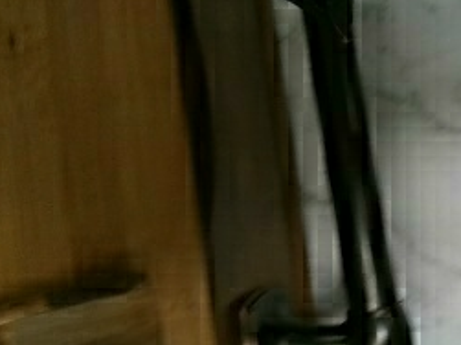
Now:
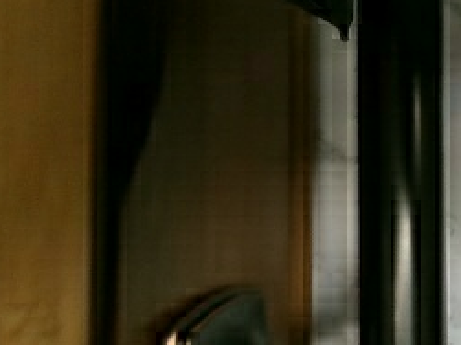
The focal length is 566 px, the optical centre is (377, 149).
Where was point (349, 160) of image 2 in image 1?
[325, 202]
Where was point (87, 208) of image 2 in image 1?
[200, 241]
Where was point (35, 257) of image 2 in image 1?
[176, 269]
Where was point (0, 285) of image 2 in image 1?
[159, 286]
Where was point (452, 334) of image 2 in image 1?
[411, 311]
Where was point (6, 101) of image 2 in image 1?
[150, 193]
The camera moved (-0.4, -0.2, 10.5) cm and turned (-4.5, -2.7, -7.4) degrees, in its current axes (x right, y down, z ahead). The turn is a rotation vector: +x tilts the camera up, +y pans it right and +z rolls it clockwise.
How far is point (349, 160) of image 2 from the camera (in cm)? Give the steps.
In image 1: (325, 202)
Lens distortion: small
Corrected for the turn = (325, 202) rotated by (4.5, 2.7, 7.4) degrees = (348, 152)
Shift in y = 152 − 160 = -8 px, too small to triangulate
Estimated depth ≈ 22.1 cm
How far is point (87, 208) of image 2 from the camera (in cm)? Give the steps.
In image 1: (200, 241)
Lens distortion: small
Corrected for the turn = (200, 241) rotated by (4.5, 2.7, 7.4) degrees = (223, 174)
Shift in x = 223 − 87 = 136 px
Pixels from centre = 223 − 377 = -154 px
Depth = (focal length × move right − pixels from centre × move ahead) / shift = (566 × (-0.4) − (-154) × 10.5) / 136 = (-226.4 − (-1617)) / 136 = 1390.6 / 136 = 10.2 cm
